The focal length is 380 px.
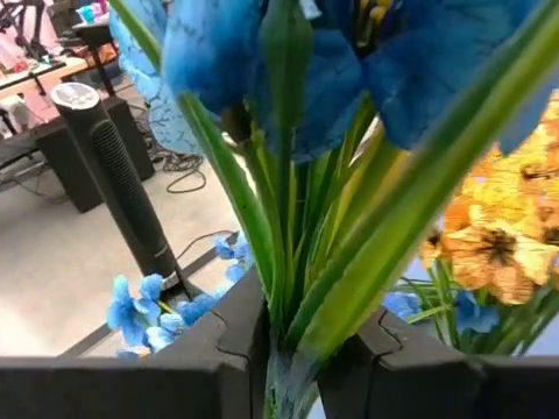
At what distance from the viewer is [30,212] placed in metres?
2.594

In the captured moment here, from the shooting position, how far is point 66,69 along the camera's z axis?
2.293 meters

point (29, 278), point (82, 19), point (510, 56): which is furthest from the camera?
point (82, 19)

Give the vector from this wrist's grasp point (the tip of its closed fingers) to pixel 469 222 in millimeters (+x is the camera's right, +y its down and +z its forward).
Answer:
(66, -15, 31)

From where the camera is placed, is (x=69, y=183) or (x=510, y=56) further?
(x=69, y=183)

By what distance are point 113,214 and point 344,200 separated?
1343mm

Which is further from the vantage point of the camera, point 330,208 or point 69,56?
point 69,56

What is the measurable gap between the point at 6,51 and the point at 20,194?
1075mm

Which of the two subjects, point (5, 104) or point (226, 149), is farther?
point (5, 104)

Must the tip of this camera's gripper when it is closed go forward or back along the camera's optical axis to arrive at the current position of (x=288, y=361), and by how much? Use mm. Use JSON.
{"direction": "back", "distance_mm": 29}

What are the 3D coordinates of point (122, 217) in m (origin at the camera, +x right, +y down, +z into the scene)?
(-0.543, 0.026, 1.266)

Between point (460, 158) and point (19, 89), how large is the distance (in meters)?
2.743

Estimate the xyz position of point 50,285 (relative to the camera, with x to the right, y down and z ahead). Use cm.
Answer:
(-122.5, 40.8, 191.6)

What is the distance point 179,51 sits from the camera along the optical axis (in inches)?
2.49

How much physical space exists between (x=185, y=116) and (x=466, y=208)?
0.383 feet

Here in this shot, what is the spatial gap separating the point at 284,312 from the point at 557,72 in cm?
6.1

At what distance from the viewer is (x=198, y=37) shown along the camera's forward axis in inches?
2.42

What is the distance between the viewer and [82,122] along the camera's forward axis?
1.053m

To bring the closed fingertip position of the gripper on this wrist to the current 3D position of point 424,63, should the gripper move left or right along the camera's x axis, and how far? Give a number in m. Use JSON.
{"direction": "right", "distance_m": 0.020}

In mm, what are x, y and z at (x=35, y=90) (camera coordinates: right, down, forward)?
(-1535, -751, 2251)

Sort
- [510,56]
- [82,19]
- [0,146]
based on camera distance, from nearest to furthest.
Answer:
[510,56], [0,146], [82,19]

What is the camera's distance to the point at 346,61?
0.064 metres

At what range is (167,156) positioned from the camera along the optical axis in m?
2.939

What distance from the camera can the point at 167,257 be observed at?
4.726 ft

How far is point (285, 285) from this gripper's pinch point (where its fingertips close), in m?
0.031

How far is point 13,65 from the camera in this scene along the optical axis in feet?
7.902

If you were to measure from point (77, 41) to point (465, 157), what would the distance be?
135.36 inches
